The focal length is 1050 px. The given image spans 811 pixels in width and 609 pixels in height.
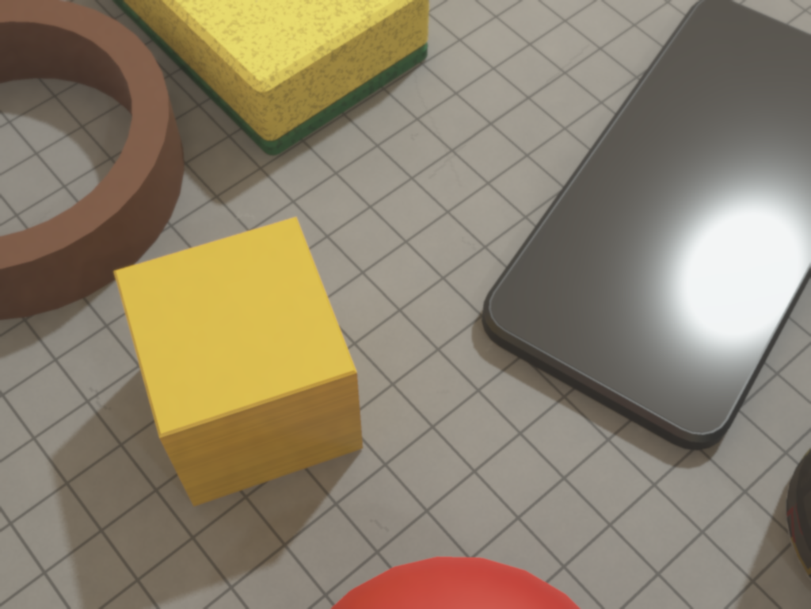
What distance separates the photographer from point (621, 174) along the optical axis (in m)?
0.299

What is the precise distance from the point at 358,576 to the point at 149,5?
0.589 feet

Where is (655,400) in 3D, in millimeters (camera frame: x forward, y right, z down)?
(263, 62, 24)

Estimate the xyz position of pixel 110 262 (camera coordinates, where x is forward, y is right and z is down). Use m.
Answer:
(0.283, -0.079, -0.011)

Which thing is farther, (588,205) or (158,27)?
(158,27)

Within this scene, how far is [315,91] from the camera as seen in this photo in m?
0.302

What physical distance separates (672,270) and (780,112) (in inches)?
2.66

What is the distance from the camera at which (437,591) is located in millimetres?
189

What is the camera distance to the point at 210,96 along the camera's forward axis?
1.050 feet

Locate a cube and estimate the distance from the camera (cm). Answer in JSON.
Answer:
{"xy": [241, 360], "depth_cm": 22.8}

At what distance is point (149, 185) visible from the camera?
0.921 feet

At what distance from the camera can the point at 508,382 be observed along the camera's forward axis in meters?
0.275

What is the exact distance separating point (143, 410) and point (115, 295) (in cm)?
3.6

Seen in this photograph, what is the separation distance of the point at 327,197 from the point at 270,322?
3.13 inches

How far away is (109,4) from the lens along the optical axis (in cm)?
34.2

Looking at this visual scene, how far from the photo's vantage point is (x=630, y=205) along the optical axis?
0.293 meters

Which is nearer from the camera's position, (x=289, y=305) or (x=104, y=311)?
(x=289, y=305)

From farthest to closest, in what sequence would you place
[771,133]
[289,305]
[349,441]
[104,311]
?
[771,133]
[104,311]
[349,441]
[289,305]
